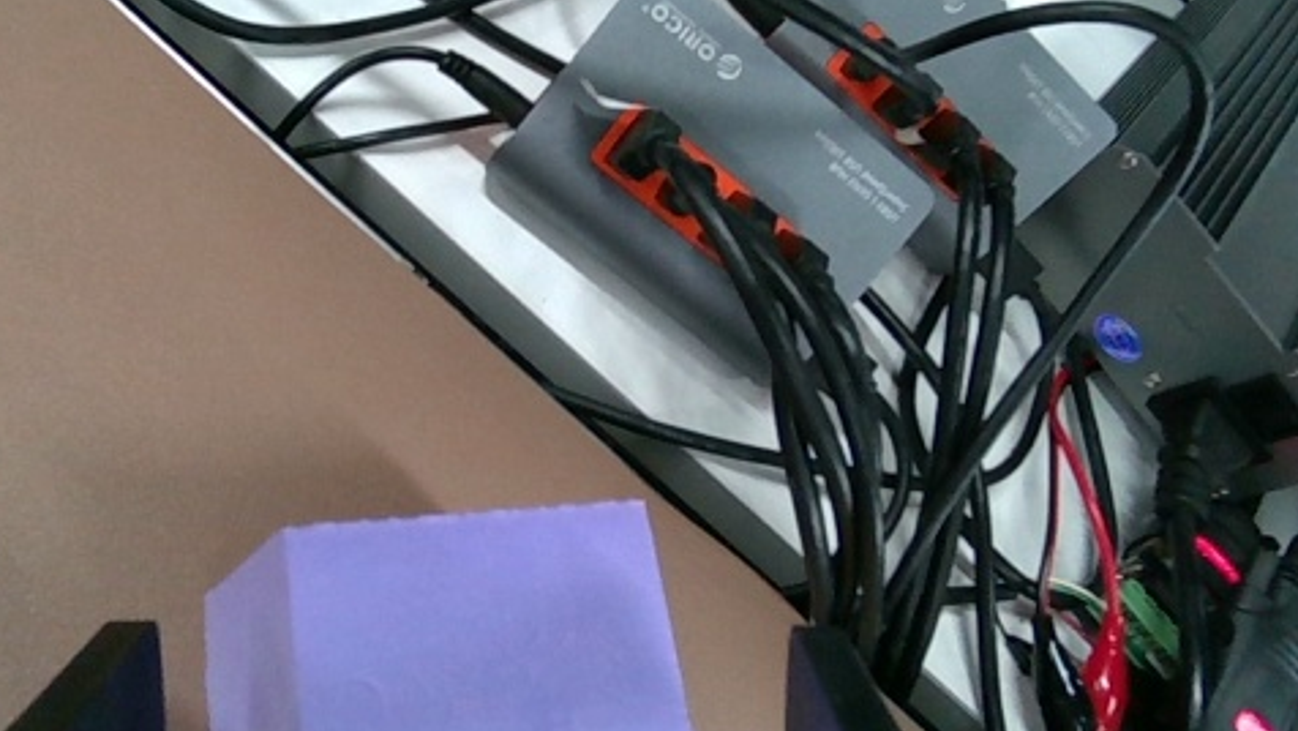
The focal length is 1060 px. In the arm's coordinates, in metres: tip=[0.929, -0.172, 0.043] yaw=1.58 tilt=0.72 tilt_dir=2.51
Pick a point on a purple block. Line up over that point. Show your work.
Purple block: pixel (451, 715)
Spot straight below the gripper: (473, 684)
Error right in the image: about -0.011 m
Error up in the image: about -0.006 m
Image right, in the arm's axes = (cos(yaw), sin(yaw)) = (cos(1.58), sin(1.58)) = (-0.009, 1.000)
Image up, in the arm's axes = (-sin(yaw), cos(yaw)) = (-1.000, -0.009)
Move = error right * image right + error up * image up = -0.011 * (-0.009, 1.000) + (-0.006) * (-1.000, -0.009) = (0.006, -0.011) m
New position = tip + move = (0.929, -0.172) + (0.006, -0.011) = (0.935, -0.183) m
Distance to move = sqrt(0.006^2 + (-0.011)^2) = 0.013 m
Lined up before the move (within 0.02 m)? 0.013 < 0.02, so yes
